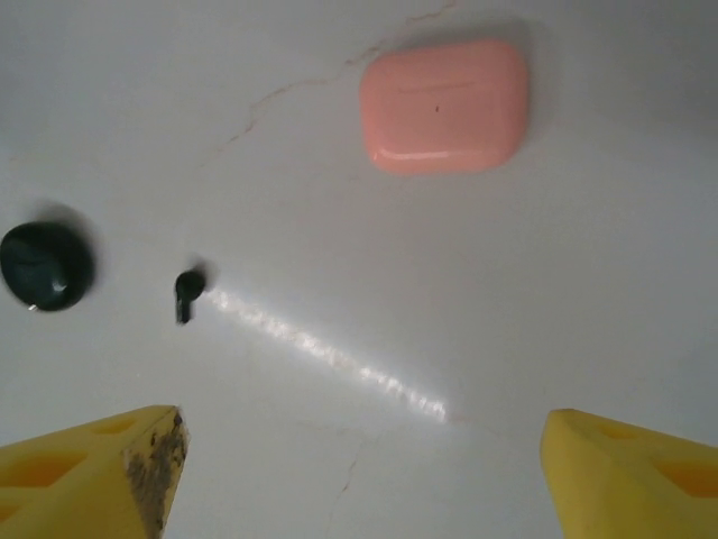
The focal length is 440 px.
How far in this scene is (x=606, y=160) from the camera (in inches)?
6.36

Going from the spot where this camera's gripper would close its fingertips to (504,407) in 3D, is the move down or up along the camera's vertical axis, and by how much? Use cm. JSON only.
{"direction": "down", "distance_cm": 2.9}

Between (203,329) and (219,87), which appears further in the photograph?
(203,329)

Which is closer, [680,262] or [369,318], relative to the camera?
[680,262]

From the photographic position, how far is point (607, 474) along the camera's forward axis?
2.77 inches

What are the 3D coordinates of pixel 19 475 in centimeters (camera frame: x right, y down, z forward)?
(-5.3, 3.3, 6.8)

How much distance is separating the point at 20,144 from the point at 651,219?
11.73 inches

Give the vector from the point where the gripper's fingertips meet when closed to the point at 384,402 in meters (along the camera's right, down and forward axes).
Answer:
(0.012, 0.031, 0.120)

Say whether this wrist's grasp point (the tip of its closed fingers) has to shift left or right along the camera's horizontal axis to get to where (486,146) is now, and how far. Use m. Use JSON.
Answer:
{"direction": "right", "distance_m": 0.044}

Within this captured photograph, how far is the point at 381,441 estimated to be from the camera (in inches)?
8.67

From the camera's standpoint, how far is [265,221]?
0.670 ft

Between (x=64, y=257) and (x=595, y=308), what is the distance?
251 mm

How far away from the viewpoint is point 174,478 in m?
0.091

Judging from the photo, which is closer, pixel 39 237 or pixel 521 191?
pixel 521 191

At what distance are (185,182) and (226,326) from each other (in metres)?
0.074

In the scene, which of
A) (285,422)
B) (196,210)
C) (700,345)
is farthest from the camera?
(285,422)

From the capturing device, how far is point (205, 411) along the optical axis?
24.5 centimetres

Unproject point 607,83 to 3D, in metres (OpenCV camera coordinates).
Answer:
(0.090, -0.066, 0.155)

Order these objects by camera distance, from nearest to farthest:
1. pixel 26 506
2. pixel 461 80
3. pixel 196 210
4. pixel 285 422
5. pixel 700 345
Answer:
pixel 26 506
pixel 461 80
pixel 700 345
pixel 196 210
pixel 285 422

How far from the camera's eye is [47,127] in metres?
0.222

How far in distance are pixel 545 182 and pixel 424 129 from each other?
0.053 m

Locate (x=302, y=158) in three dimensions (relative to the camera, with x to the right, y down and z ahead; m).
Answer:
(-0.023, -0.047, 0.191)

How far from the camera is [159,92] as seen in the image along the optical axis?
0.658ft

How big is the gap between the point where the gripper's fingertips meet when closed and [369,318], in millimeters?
111

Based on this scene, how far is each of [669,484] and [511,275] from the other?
12.5 centimetres

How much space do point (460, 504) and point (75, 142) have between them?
266mm

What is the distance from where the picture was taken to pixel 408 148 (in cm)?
15.9
